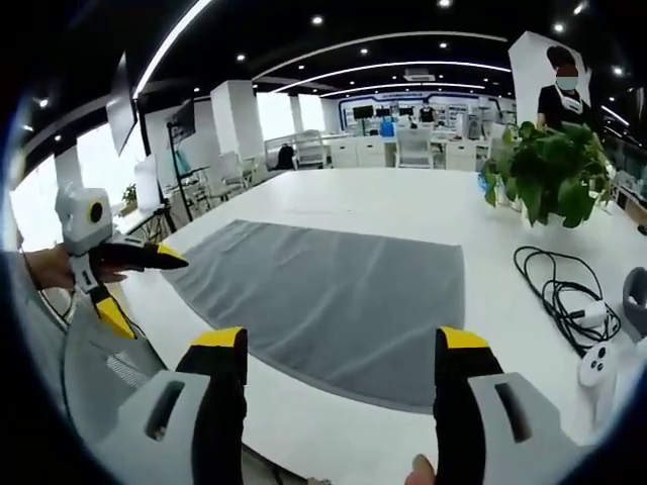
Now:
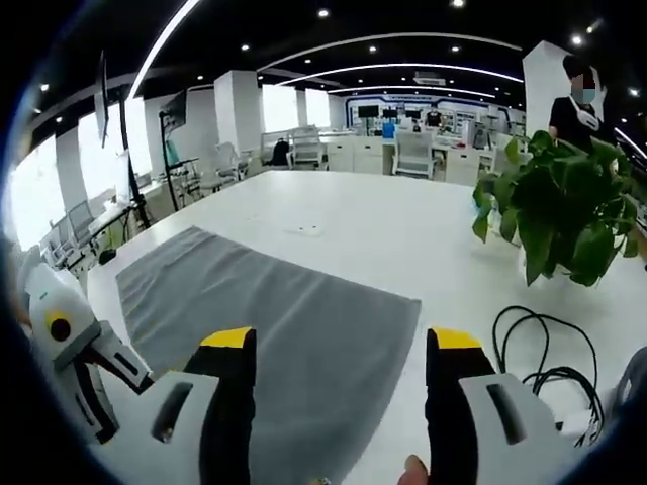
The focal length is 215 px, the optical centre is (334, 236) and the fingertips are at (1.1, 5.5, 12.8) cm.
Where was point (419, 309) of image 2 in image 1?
[462, 251]
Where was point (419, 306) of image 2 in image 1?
[461, 249]
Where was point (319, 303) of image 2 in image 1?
[390, 255]
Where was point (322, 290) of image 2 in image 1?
[388, 247]
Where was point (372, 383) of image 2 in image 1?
[444, 303]
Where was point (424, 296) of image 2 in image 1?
[460, 244]
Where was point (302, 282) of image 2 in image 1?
[371, 244]
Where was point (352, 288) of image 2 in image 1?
[408, 243]
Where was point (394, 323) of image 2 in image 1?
[447, 262]
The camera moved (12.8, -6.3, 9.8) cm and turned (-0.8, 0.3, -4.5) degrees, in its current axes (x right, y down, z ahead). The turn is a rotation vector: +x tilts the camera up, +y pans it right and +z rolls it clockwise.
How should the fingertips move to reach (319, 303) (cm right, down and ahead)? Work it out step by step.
Match in image 1: (390, 255)
Lens distortion: small
With the camera's turn undone = (390, 255) rotated by (0.8, -0.3, 4.5) degrees = (387, 256)
Shift in x = 387 - 319 = 68 px
Pixels from centre = 387 - 334 = 53 px
Depth = (focal length * move right - pixels from centre * move ahead) / shift = (215 * 12.8 - 53 * 9.8) / 68 = (2752 - 519.4) / 68 = 2232.6 / 68 = 32.8 cm
Right of the camera ≈ -2.3 cm
Down from the camera ≈ 10.7 cm
Offset = (right, down, depth) - fingertips = (-2.3, 10.7, 32.8) - (1.1, 5.5, 12.8) = (-3.4, 5.2, 20.0) cm
If I closed now, would that point be between the fingertips? no
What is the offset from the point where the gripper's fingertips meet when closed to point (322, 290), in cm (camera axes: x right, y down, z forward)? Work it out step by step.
Match in image 1: (388, 247)
Lens distortion: small
With the camera's turn undone = (388, 247) rotated by (0.8, -0.3, 4.5) degrees = (386, 248)
Shift in x = 386 - 322 = 64 px
Pixels from centre = 386 - 334 = 52 px
Depth = (focal length * move right - pixels from centre * move ahead) / shift = (215 * 12.8 - 52 * 9.8) / 64 = (2752 - 509.6) / 64 = 2242.4 / 64 = 35.0 cm
Right of the camera ≈ -1.9 cm
Down from the camera ≈ 9.1 cm
Offset = (right, down, depth) - fingertips = (-1.9, 9.1, 35.0) - (1.1, 5.5, 12.8) = (-3.0, 3.6, 22.2) cm
If I closed now, would that point be between the fingertips? no
